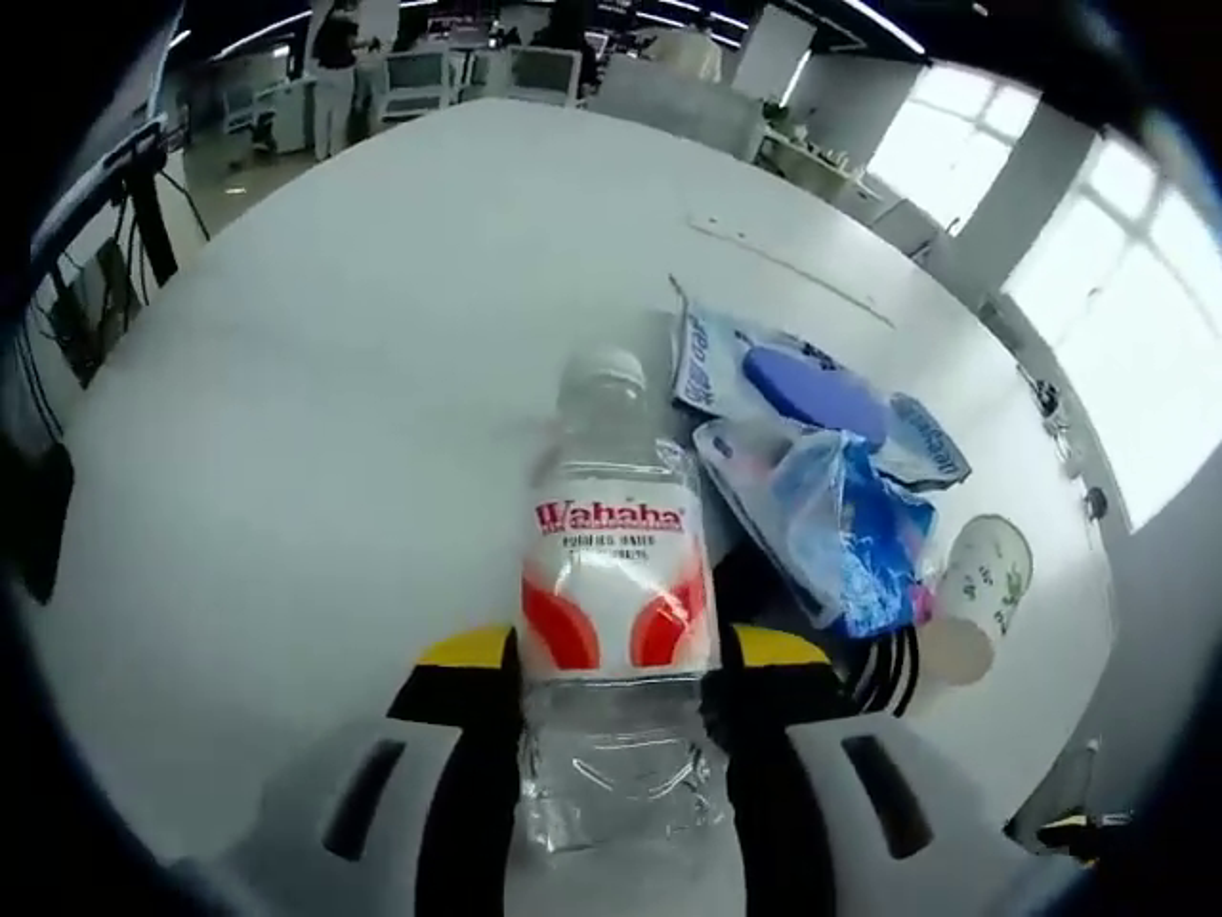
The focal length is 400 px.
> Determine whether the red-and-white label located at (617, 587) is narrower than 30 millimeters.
No.
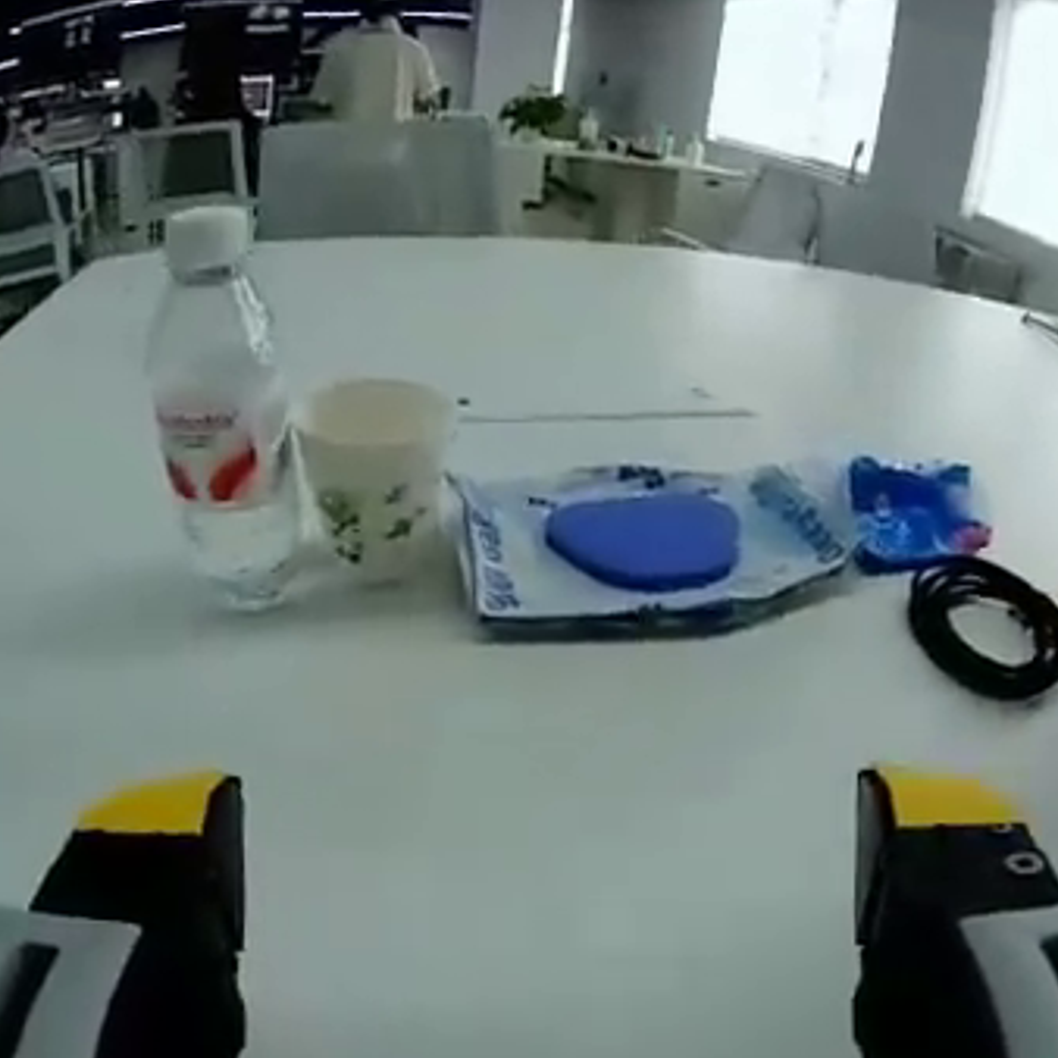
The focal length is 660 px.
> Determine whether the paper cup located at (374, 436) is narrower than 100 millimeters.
Yes.
